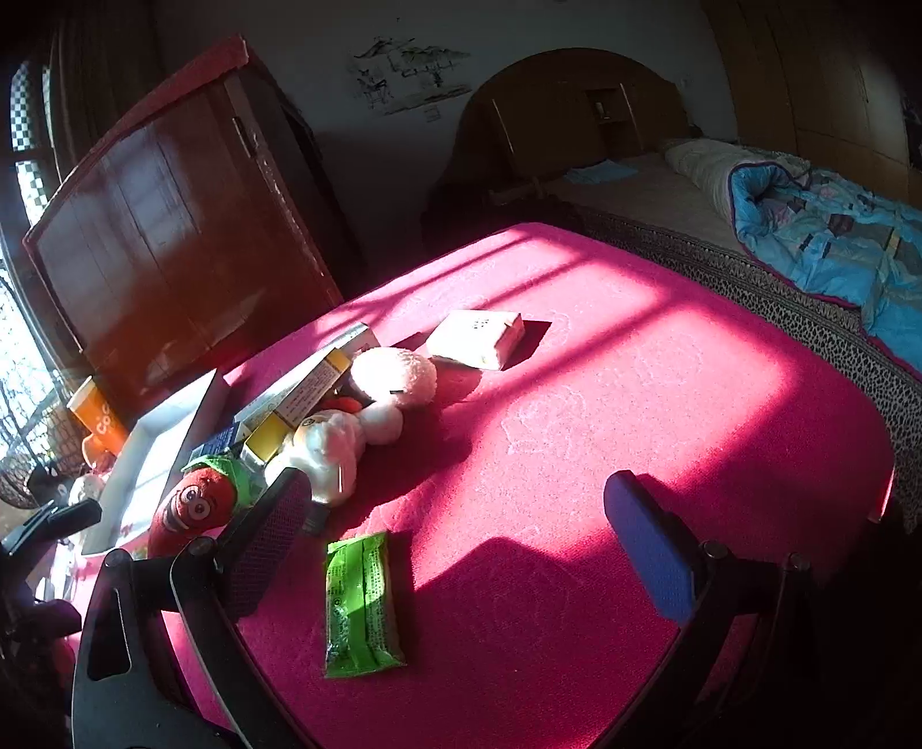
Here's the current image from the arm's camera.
Q: Is it correct to say that the round pale plush @ (395, 375) sits nearer to the camera than the red plush @ (193, 510)?
1) yes
2) no
A: 2)
Q: If the red plush @ (193, 510) had to be moved to sit on the centre marker, should it go left or right?
1) left
2) right
A: 2)
Q: Relative to the white tray @ (155, 456), is steering to the left a move toward or away from it?
1) away from
2) toward
A: 2)
Q: Which way in the image would the red plush @ (193, 510) need to slide to cover the green packet @ (361, 605), left or right?
1) left
2) right
A: 2)
Q: For a grab at the centre of this view, which way would the grab be too far relative to the wooden cabinet @ (173, 242), left or right?
1) right
2) left
A: 1)
